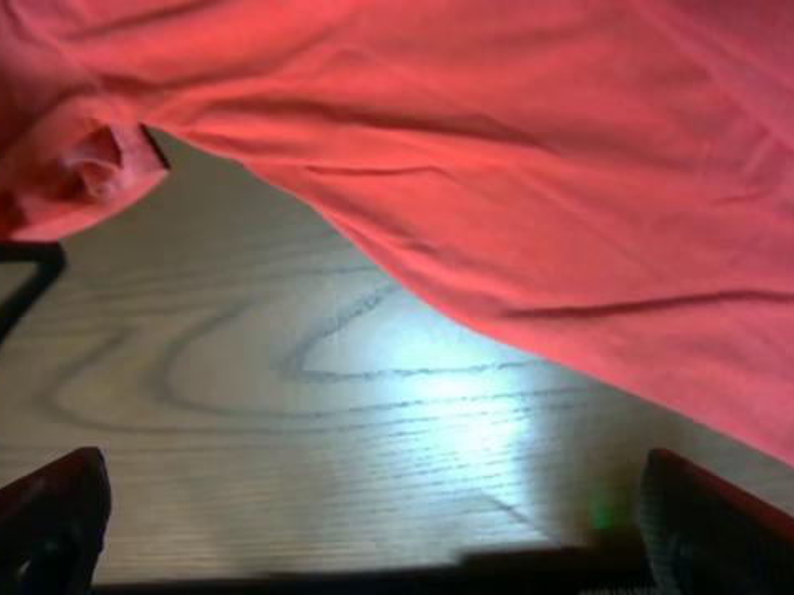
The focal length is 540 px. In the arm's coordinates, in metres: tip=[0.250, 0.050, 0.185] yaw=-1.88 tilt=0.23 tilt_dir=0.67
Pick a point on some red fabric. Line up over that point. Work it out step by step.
Red fabric: pixel (609, 167)
Going straight down, the gripper lands at: (447, 252)
Offset right in the image ~ 0.075 m
Offset up in the image ~ 0.045 m
Image right, in the arm's axes = (cos(yaw), sin(yaw)) = (cos(-1.88), sin(-1.88)) = (-0.304, -0.953)
Image up, in the arm's axes = (-sin(yaw), cos(yaw)) = (0.953, -0.304)
Move = offset right * image right + offset up * image up = 0.075 * (-0.304, -0.953) + 0.045 * (0.953, -0.304) = (0.020, -0.085) m
Goal = tip + move = (0.250, 0.050) + (0.020, -0.085) = (0.270, -0.035) m
Distance to move = sqrt(0.020**2 + (-0.085)**2) = 0.087 m
Lined up before the move (within 0.02 m)? 0.087 >= 0.02, so no
